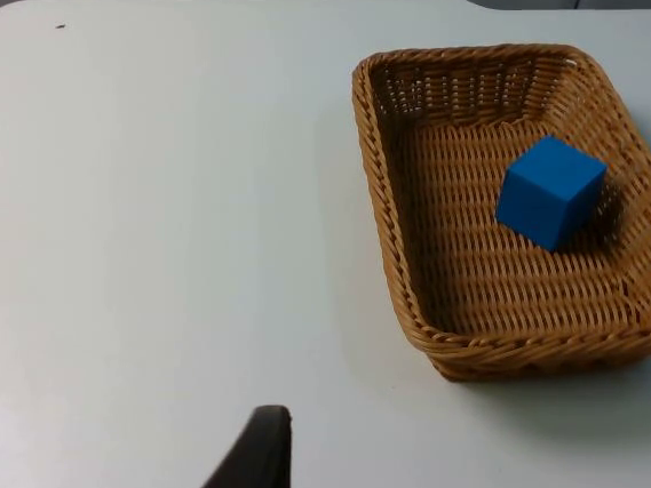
Q1. So is pixel column 129, row 350 further from the camera than 8 inches, would you say? (yes/no)
A1. yes

Q2. So is the basket at column 389, row 193 further from the camera than 10 inches, would you say? (yes/no)
A2. yes

Q3. So is pixel column 530, row 287 further from the camera than 36 inches, would you say? (yes/no)
A3. no

Q4. So is pixel column 197, row 121 further from the camera than 40 inches, would you say? (yes/no)
A4. no

Q5. So is pixel column 164, row 444 further from the camera than 9 inches, would you say? (yes/no)
A5. yes

Q6. So is pixel column 650, row 348 further from the camera than 30 inches, would you say? (yes/no)
A6. no

Q7. how far away is pixel column 333, row 16 from the camera in this shot
(Unit: inches) Round it.
A7. 29 inches

Q8. How much distance separates the camera from pixel column 449, row 26? (Unit: inches) Round it.
A8. 28 inches

